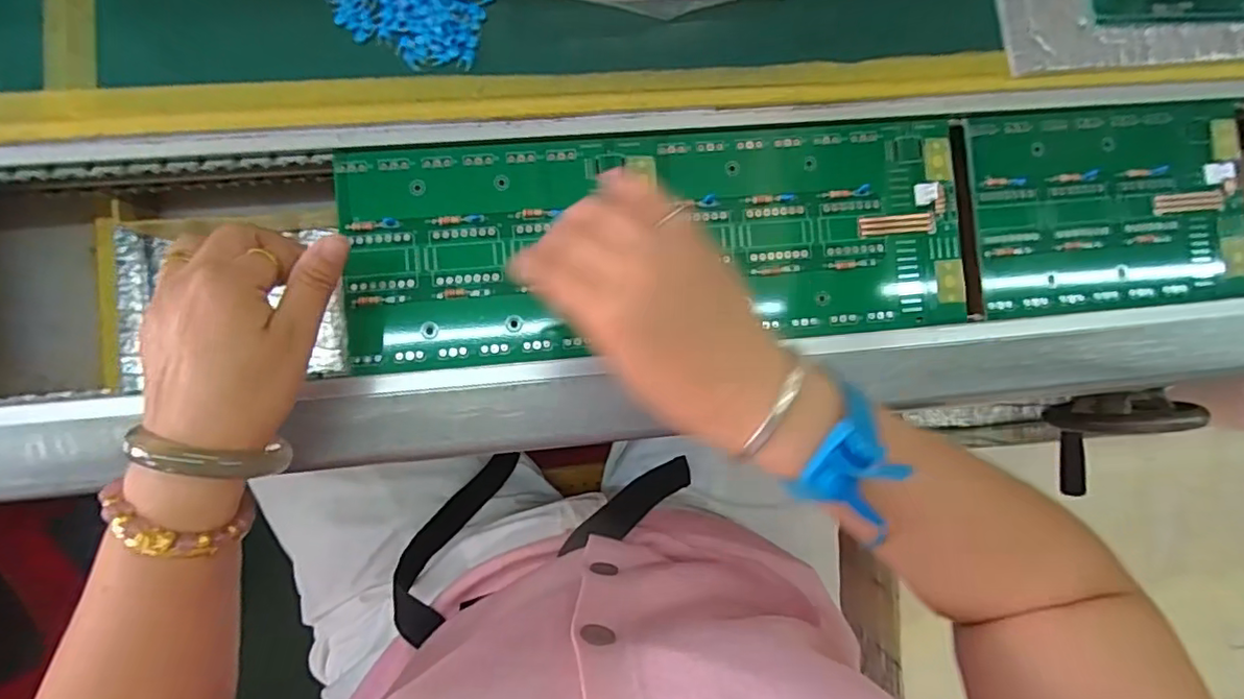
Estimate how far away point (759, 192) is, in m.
0.34
